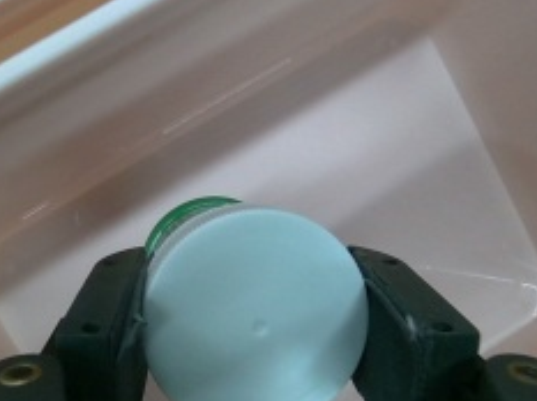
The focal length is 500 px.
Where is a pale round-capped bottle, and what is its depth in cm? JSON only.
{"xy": [252, 314], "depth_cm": 8.8}
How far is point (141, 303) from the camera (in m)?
0.090
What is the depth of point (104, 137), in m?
0.188
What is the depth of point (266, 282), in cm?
8.8
